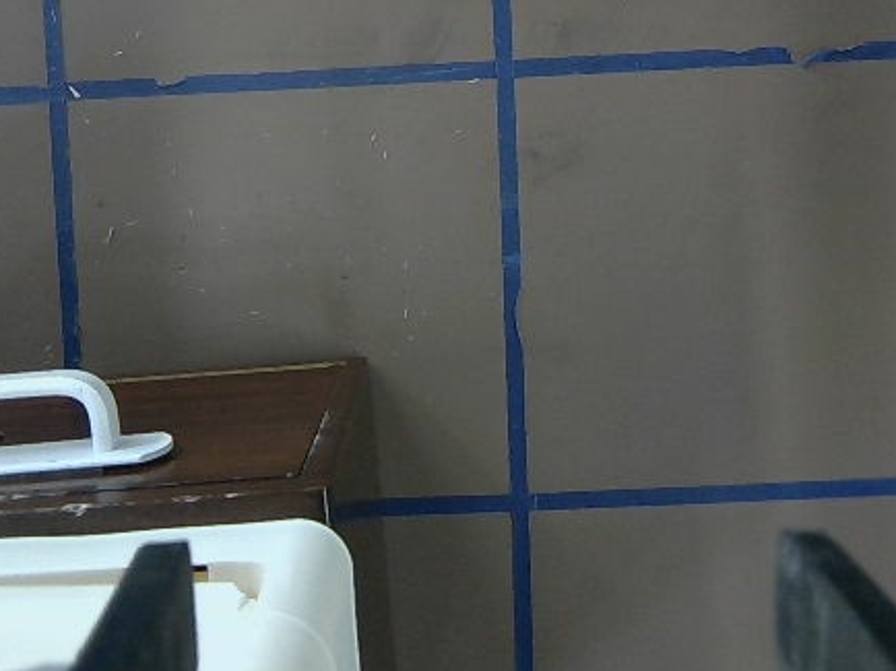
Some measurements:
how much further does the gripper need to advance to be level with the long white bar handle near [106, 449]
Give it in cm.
It's 19.7 cm.
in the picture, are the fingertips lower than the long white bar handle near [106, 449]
Yes.
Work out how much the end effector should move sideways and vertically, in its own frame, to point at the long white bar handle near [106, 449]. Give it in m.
You'd move 0.127 m left and 0.052 m down.
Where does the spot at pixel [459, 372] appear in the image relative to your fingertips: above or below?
In the image, the spot at pixel [459, 372] is above the fingertips.
